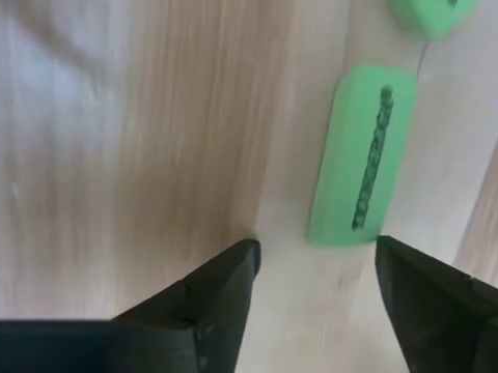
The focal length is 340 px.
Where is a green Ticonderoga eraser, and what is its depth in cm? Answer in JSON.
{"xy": [375, 94], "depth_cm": 9.4}
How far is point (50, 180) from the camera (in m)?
0.080
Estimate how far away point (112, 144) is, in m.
0.081
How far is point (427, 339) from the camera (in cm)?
7.5
